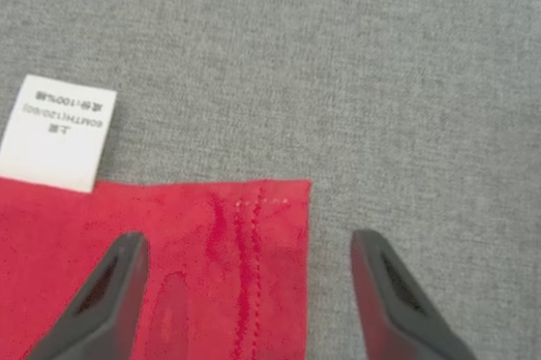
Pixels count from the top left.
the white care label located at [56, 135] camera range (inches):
5.6
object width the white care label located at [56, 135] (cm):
2.9
